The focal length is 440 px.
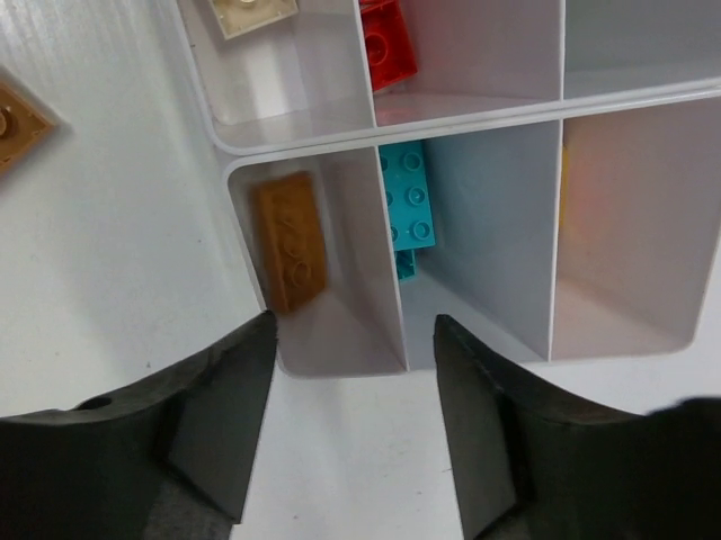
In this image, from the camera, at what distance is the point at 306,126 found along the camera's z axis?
0.160 metres

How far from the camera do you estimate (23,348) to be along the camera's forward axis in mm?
212

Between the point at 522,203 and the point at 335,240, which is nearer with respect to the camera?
the point at 522,203

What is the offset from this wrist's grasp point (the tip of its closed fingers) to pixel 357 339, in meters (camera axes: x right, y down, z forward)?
(0.000, 0.013, 0.049)

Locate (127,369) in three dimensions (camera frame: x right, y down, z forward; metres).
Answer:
(-0.128, 0.054, 0.233)

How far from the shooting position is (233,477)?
0.104 meters

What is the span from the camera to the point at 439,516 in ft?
1.222

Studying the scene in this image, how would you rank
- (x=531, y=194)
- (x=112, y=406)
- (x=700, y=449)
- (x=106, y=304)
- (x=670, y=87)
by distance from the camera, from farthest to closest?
(x=106, y=304) > (x=531, y=194) > (x=670, y=87) > (x=112, y=406) > (x=700, y=449)

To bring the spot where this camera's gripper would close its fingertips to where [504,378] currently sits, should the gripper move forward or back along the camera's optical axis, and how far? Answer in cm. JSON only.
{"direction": "back", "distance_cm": 6.1}

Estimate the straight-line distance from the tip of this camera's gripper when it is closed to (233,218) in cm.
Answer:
5.4

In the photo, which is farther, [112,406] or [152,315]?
[152,315]

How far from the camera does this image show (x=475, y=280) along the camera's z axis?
203 millimetres

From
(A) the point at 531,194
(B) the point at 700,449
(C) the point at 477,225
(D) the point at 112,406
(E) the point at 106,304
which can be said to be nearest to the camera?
(B) the point at 700,449

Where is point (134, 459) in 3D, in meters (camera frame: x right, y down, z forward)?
(-0.033, 0.027, 0.061)

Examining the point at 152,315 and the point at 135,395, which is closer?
the point at 135,395

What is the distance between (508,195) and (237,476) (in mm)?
126

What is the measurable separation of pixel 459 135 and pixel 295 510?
27.8cm

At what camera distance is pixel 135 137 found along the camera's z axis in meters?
0.194

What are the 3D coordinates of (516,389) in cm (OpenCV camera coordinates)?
(2.7, 2.3, 8.2)

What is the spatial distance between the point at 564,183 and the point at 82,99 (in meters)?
0.211

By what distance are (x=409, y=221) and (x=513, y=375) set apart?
0.407 feet

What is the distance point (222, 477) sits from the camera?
0.096m

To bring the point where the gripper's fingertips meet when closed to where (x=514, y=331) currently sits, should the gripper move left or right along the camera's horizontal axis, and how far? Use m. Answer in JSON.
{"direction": "right", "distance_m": 0.066}

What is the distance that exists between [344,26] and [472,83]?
5.4 cm

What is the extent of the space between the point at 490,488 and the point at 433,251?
0.168 metres

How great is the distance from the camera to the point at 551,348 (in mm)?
177

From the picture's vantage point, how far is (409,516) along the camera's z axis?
1.178ft
